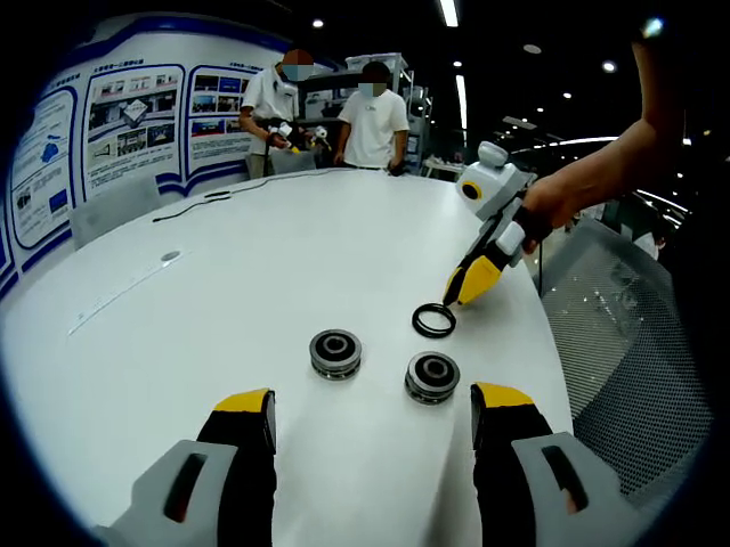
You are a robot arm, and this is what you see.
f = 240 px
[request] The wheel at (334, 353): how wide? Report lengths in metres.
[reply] approximately 0.039 metres
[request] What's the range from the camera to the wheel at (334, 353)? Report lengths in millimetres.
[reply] approximately 176 millimetres
